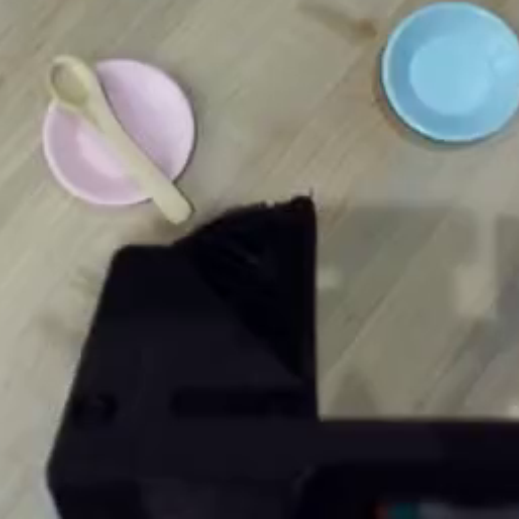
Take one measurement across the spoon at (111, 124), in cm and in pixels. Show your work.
Physical size ≈ 10.8 cm
Edges: (53, 64), (193, 209)
Apparent size = √((193 - 53)² + (209 - 64)²) = 202 px
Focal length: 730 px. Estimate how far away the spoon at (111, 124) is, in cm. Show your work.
Distance from the camera = focal length × physical size / apparent size = 730 × 10.8 / 202 = 39.0 cm
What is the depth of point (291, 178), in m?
0.400
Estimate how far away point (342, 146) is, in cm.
40.4
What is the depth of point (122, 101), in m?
0.399
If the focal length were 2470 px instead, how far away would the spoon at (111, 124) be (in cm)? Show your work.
Distance from the camera = focal length × physical size / apparent size = 2470 × 10.8 / 202 = 132.1 cm
